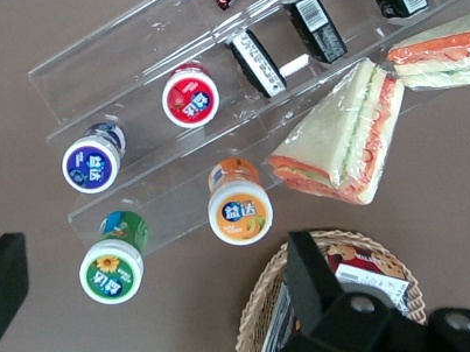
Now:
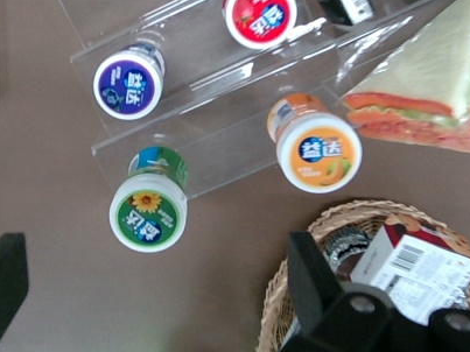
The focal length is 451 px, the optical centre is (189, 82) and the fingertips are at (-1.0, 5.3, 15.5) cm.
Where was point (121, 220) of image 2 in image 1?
[89, 280]
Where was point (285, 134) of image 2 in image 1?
[211, 200]
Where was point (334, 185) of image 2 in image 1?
[254, 238]
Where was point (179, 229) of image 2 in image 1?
[136, 282]
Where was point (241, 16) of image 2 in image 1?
[175, 104]
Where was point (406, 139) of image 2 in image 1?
[315, 192]
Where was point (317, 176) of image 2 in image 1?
[240, 232]
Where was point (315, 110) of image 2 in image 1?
[238, 176]
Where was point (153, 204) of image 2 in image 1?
[113, 265]
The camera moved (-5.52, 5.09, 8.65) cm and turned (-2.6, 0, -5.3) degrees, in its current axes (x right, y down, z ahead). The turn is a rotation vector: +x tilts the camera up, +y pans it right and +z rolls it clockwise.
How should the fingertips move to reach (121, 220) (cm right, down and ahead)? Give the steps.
Same point in image 1: (89, 280)
Lens distortion: small
Without the rotation = (89, 280) rotated by (2.6, 0, 5.3) degrees = (74, 246)
Disparity in x = 74 - 121 = -47 px
Pixels from centre = 74 - 189 = -115 px
Depth = (focal length * move right - pixels from centre * move ahead) / disparity = (451 * (-5.52) - (-115) * 8.65) / (-47) = (-2489.52 - (-994.75)) / (-47) = -1494.77 / (-47) = 31.8 cm
Right of the camera = (x - centre x) * depth / focal length = (121 - 189) * 31.8 / 451 = -4.8 cm
Down from the camera = (y - centre y) * depth / focal length = (220 - 82) * 31.8 / 451 = 9.7 cm
From the fingertips = (right, down, depth) - fingertips = (-4.8, 9.7, 31.8) - (-1.0, 5.3, 15.5) = (-3.8, 4.4, 16.3) cm
Between the fingers? no
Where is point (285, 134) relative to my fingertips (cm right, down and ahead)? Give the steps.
Same point in image 1: (211, 200)
Lens distortion: small
Without the rotation = (211, 200) rotated by (2.6, 0, 5.3) degrees = (201, 180)
Disparity in x = 201 - 285 = -84 px
Pixels from centre = 201 - 189 = 12 px
Depth = (focal length * move right - pixels from centre * move ahead) / disparity = (451 * (-5.52) - 12 * 8.65) / (-84) = (-2489.52 - 103.8) / (-84) = -2593.32 / (-84) = 30.9 cm
Right of the camera = (x - centre x) * depth / focal length = (285 - 189) * 30.9 / 451 = 6.6 cm
Down from the camera = (y - centre y) * depth / focal length = (134 - 82) * 30.9 / 451 = 3.6 cm
From the fingertips = (right, down, depth) - fingertips = (6.6, 3.6, 30.9) - (-1.0, 5.3, 15.5) = (7.6, -1.7, 15.4) cm
Between the fingers? no
